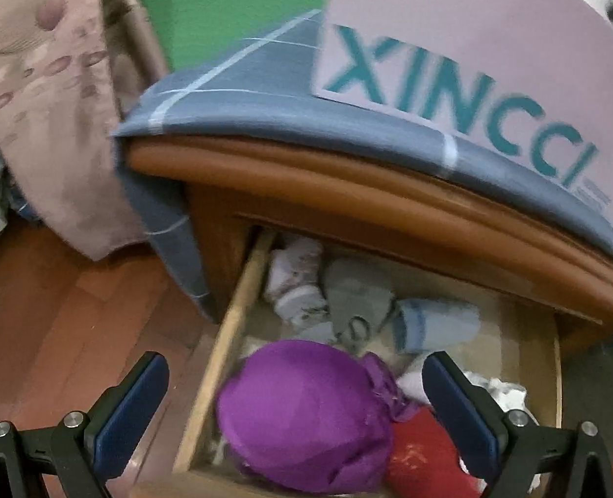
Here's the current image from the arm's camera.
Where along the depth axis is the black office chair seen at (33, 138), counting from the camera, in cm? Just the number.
black office chair not visible
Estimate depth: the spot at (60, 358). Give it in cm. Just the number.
45.3
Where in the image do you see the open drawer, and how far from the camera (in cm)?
(224, 340), 22.3 cm
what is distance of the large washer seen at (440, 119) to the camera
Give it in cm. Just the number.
not in frame
